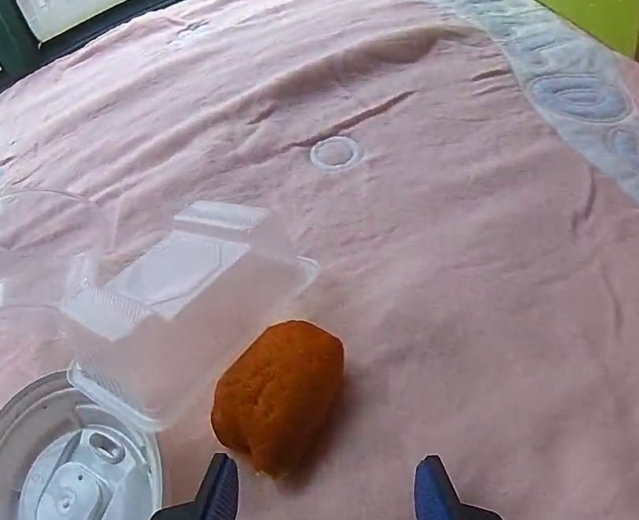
Query: How far away does the spot at column 605, row 122 sit from the point where this was shot?
Result: About 21.7 cm.
Query: how far away is the spot at column 27, row 3 from the camera in this shot
Result: About 46.6 cm.
Query: Which is further off, the spot at column 617, row 89 or the spot at column 175, row 492?
Result: The spot at column 617, row 89.
Query: From the camera, how far is the spot at column 597, row 368?
Result: About 13.5 cm.
Query: Quick one: depth of the spot at column 340, row 305?
Result: About 17.2 cm.
Query: Distance of the spot at column 124, row 399 from the lens?
Result: About 13.7 cm.
Query: How distant is the spot at column 605, row 122 from the spot at column 175, row 492?
Result: About 26.0 cm.
